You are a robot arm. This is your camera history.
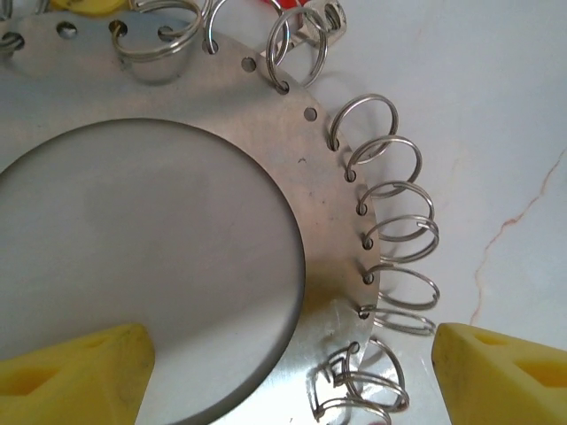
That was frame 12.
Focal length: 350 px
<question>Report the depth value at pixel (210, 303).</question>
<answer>0.096 m</answer>
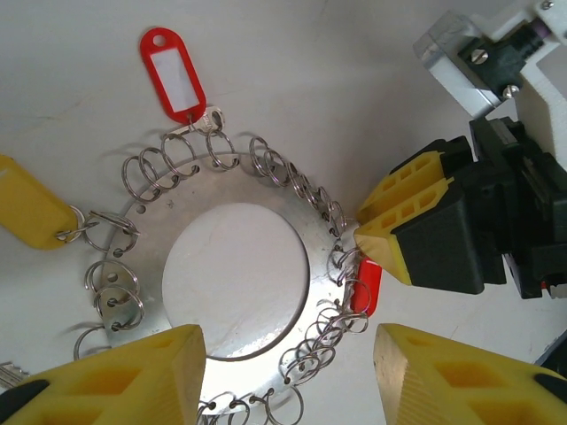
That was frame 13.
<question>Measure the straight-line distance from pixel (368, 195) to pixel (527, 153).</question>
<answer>0.097 m</answer>
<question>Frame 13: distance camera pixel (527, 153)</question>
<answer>0.161 m</answer>
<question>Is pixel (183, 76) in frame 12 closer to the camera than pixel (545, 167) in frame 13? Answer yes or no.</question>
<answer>yes</answer>
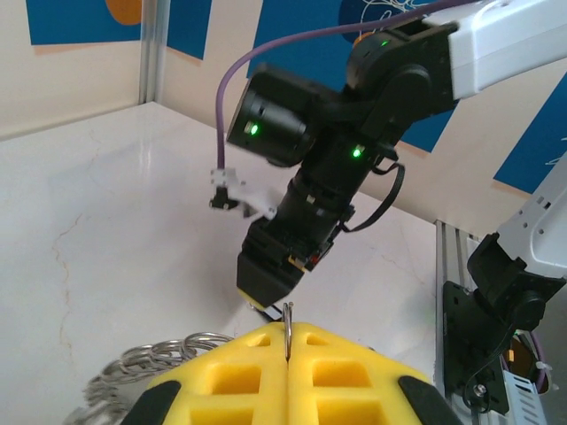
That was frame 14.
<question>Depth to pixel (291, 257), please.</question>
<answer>0.312 m</answer>
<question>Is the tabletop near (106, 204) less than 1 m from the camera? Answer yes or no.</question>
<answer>yes</answer>
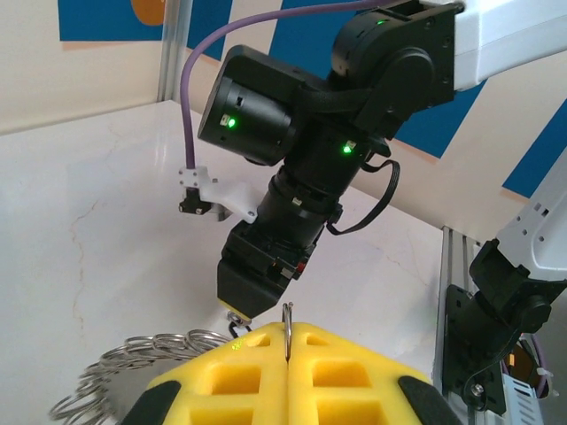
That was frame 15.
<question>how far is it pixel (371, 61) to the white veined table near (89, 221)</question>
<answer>0.398 m</answer>
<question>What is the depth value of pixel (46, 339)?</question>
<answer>0.310 m</answer>
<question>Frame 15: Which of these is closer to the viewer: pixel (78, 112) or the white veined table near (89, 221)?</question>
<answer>the white veined table near (89, 221)</answer>
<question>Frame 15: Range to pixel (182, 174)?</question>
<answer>0.302 m</answer>
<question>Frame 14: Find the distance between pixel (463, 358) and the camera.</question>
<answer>0.425 m</answer>
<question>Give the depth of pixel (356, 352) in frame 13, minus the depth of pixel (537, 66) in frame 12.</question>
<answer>0.090 m</answer>
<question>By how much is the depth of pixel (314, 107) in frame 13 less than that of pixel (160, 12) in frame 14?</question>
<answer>0.528 m</answer>
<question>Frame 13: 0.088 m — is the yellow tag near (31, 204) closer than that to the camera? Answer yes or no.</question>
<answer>no</answer>
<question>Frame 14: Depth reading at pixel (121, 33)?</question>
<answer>0.714 m</answer>
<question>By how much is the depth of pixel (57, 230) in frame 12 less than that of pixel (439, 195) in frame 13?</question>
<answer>0.083 m</answer>
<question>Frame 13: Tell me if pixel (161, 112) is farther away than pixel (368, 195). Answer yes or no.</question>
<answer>no</answer>
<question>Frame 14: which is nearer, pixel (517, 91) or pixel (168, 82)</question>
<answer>pixel (517, 91)</answer>
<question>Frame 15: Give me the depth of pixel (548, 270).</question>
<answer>0.362 m</answer>
